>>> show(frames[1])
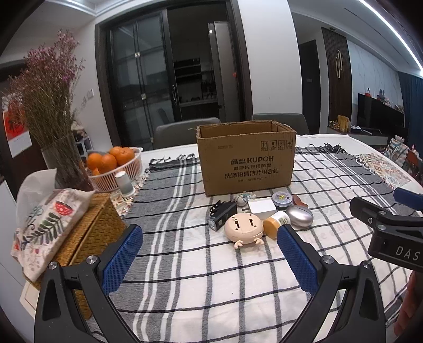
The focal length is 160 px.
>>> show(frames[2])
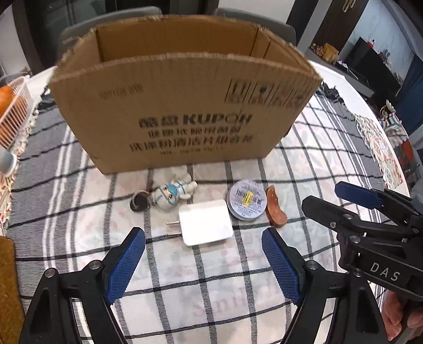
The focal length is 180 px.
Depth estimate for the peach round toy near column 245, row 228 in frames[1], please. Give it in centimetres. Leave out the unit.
26.5
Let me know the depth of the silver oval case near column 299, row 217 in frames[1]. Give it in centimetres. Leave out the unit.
27.7
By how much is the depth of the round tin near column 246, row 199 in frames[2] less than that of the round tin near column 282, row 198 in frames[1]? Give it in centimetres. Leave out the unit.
13.9
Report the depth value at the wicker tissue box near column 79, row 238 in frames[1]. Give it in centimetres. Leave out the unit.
19.1
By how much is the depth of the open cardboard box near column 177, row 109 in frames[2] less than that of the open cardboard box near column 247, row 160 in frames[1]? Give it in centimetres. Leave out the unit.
22.9
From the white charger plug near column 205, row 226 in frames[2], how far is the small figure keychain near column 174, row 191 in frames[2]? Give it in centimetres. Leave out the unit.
5.0
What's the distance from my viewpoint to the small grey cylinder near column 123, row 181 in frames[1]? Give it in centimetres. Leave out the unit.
43.8
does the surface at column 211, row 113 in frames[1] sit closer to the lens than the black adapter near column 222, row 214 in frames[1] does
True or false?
false
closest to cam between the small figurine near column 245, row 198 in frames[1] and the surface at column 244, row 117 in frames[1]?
small figurine near column 245, row 198 in frames[1]
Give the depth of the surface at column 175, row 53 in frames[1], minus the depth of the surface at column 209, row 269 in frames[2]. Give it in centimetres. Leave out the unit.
236.3
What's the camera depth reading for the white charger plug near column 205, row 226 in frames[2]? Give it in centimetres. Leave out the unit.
17.8
